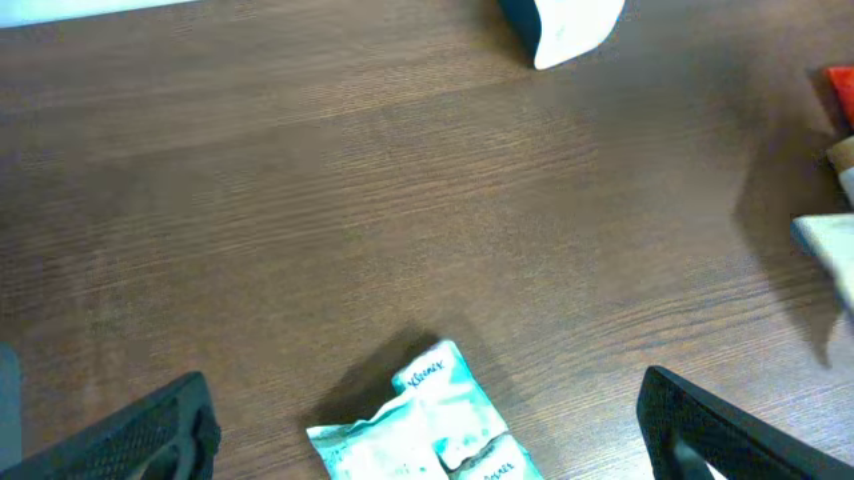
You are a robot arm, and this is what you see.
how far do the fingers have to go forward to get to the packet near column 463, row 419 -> Approx. 15 cm.
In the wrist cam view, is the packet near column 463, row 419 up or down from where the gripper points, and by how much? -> Go 17 cm down.
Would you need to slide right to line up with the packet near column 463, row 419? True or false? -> True.
